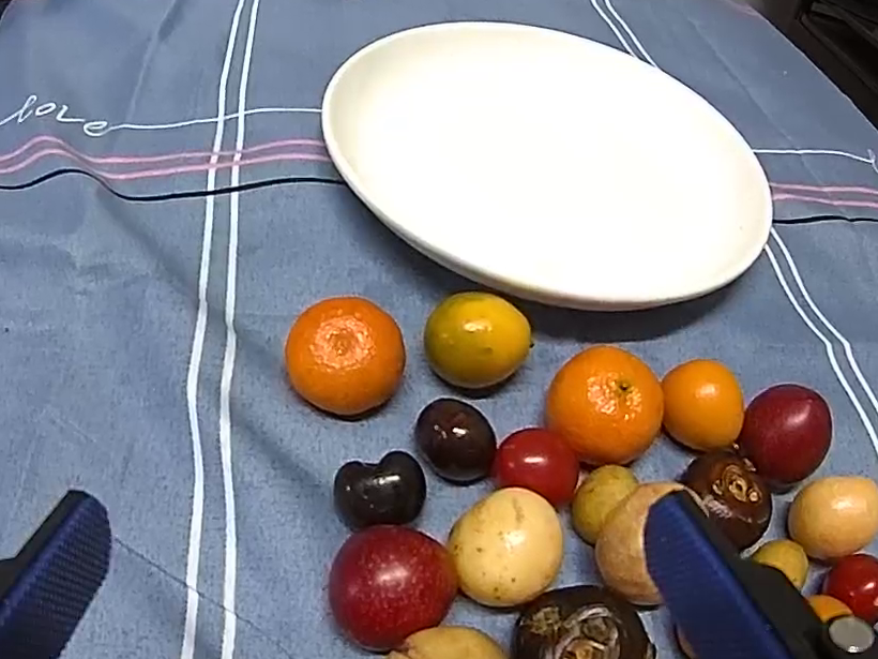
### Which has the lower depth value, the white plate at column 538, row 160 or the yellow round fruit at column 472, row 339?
the yellow round fruit

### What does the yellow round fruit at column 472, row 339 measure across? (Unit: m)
roughly 0.040 meters

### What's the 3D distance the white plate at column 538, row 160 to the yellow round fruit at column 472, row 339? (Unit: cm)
roughly 16.4 centimeters

